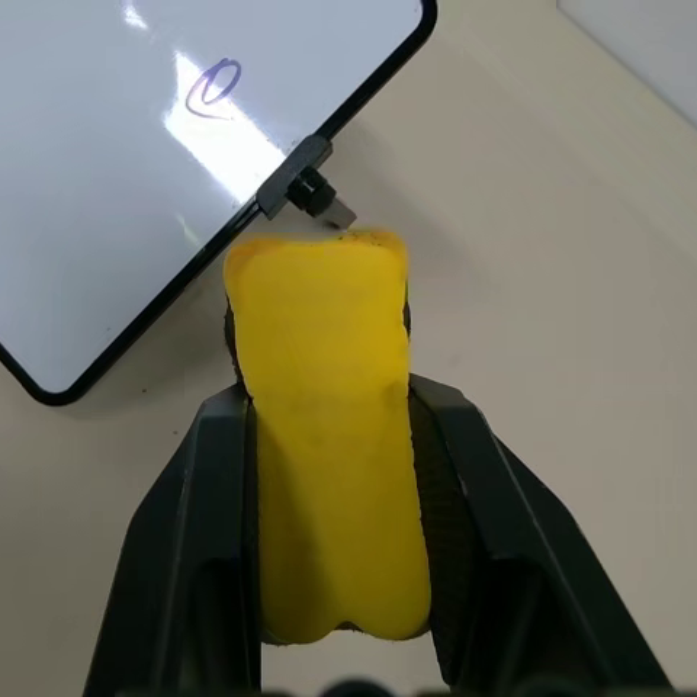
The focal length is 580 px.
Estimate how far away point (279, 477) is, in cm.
8.1
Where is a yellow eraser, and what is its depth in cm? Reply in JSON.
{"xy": [328, 363], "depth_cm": 8.6}
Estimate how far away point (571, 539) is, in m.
0.064
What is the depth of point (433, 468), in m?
0.076
